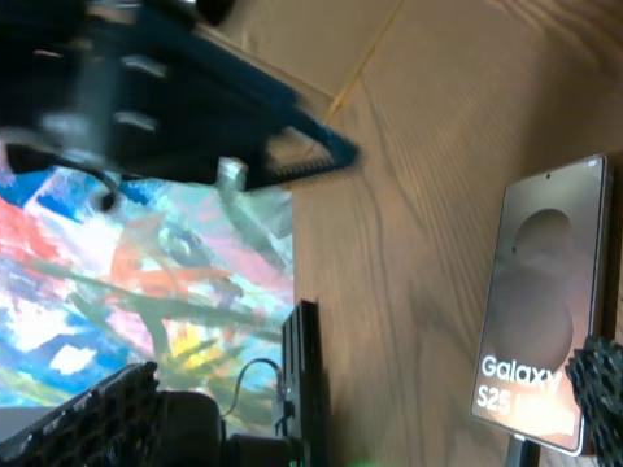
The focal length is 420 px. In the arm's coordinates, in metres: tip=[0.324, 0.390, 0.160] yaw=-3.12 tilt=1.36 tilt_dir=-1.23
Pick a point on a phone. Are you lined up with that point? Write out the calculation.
Phone: pixel (549, 263)
Going straight down, the gripper lands: right of the image
Error right in the image ≈ -0.017 m
Error up in the image ≈ 0.120 m
Image right, in the arm's axes = (cos(yaw), sin(yaw)) = (cos(-3.12), sin(-3.12)) = (-1.000, -0.022)
Image up, in the arm's axes = (-sin(yaw), cos(yaw)) = (0.022, -1.000)
Move = error right · image right + error up · image up = -0.017 · (-1.000, -0.022) + 0.120 · (0.022, -1.000) = (0.020, -0.120) m
Goal = tip + move = (0.324, 0.390) + (0.020, -0.120) = (0.344, 0.270) m
Distance to move = √(0.020² + (-0.120)²) = 0.122 m
Lined up (within 0.02 m)? 0.122 ≥ 0.02, so no
